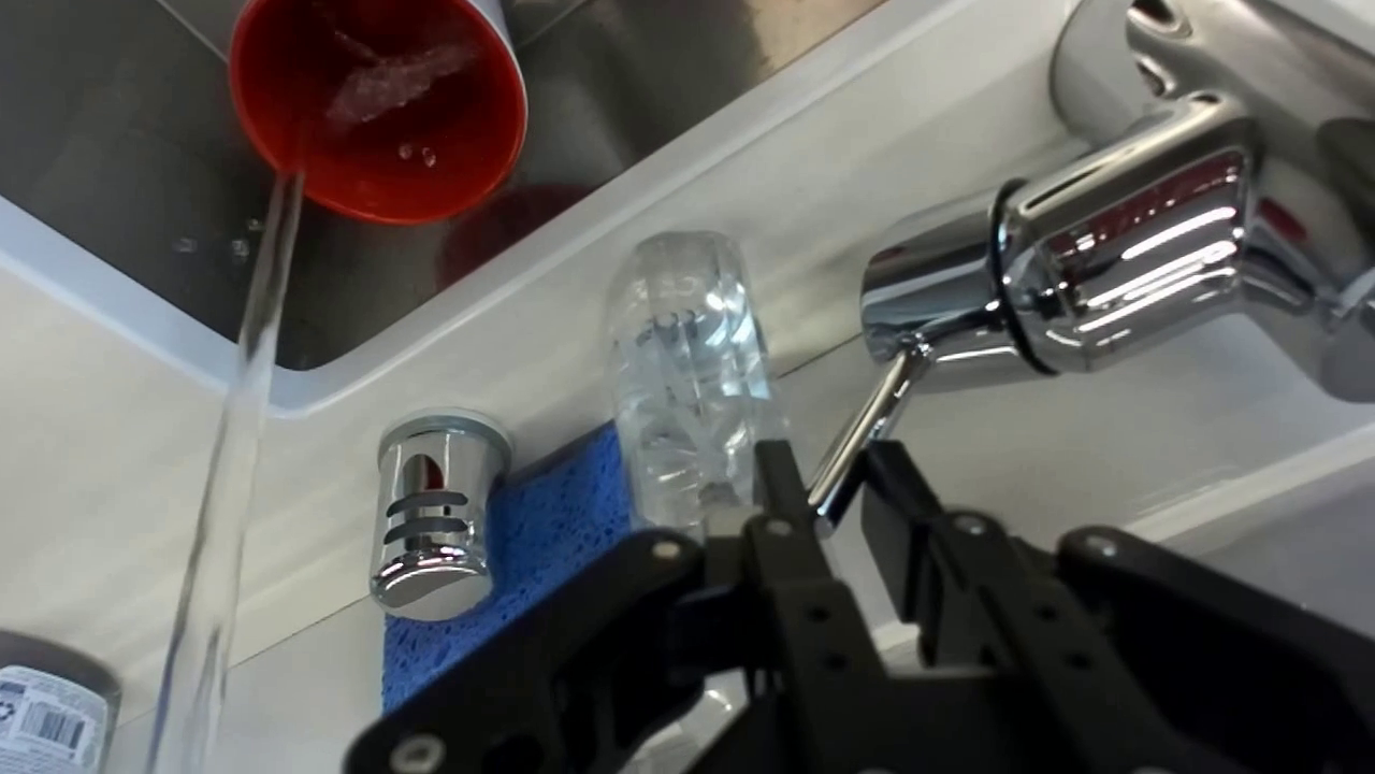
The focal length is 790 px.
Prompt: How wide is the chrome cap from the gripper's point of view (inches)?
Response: I'd estimate 1.4 inches.

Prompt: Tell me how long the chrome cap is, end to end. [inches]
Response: Estimated 2.6 inches.

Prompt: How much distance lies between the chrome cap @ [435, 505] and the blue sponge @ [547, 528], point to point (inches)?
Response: They're about 1.5 inches apart.

